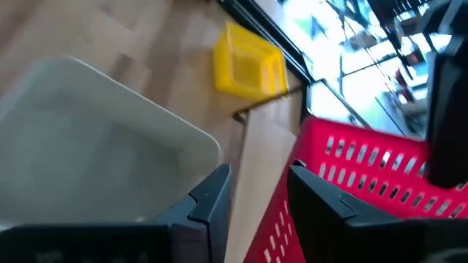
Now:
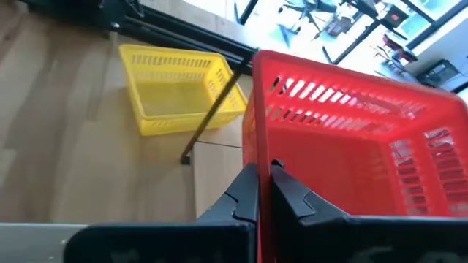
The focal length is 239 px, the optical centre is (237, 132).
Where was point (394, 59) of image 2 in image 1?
[396, 93]
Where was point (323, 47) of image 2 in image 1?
[341, 56]
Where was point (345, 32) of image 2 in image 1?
[366, 48]
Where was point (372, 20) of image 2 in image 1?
[393, 50]
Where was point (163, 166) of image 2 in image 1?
[223, 115]
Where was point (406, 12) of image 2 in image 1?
[425, 57]
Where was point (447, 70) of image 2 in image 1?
hidden
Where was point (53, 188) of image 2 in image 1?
[165, 104]
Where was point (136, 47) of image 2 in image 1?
[235, 25]
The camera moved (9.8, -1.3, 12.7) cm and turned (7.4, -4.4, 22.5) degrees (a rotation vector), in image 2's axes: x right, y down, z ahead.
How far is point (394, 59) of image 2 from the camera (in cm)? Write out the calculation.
Match in image 1: (396, 93)
Lens distortion: small
Corrected for the turn = (396, 93) rotated by (-7.4, 4.4, -22.5) degrees = (396, 60)
Parallax in x = 396 − 394 = 2 px, too small to triangulate
Depth by eye ≈ 404.9 cm
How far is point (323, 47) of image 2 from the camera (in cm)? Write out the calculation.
Match in image 1: (341, 56)
Lens distortion: small
Corrected for the turn = (341, 56) rotated by (-7.4, 4.4, -22.5) degrees = (327, 50)
Parallax in x = 327 − 323 = 4 px, too small to triangulate
Depth by eye ≈ 348.2 cm
